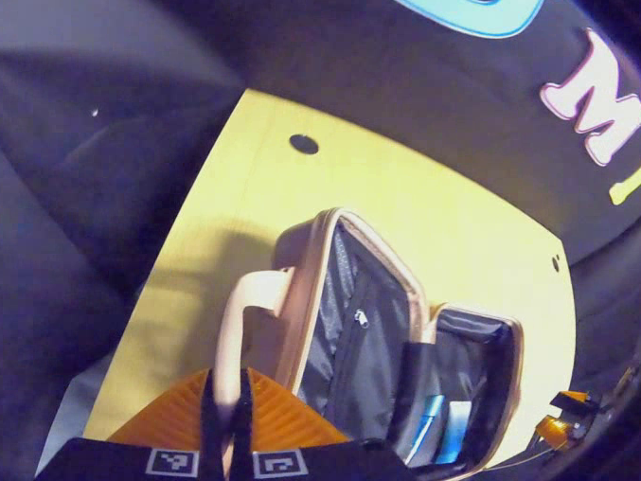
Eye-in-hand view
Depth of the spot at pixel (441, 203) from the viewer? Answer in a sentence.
The spot at pixel (441, 203) lies at roughly 62.4 cm from the camera.
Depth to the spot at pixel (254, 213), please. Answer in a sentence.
Looking through the camera, the spot at pixel (254, 213) is about 41.4 cm away.
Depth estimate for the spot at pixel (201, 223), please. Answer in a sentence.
From the lens, the spot at pixel (201, 223) is about 36.9 cm away.
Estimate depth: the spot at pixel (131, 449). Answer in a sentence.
From the viewpoint of this photo, the spot at pixel (131, 449) is 5.2 cm away.
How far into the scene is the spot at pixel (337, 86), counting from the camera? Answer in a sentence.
The camera depth at the spot at pixel (337, 86) is 56.4 cm.
